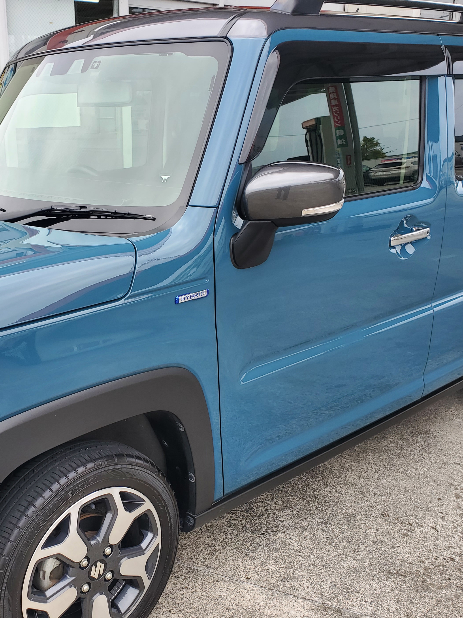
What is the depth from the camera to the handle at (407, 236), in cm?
217.0
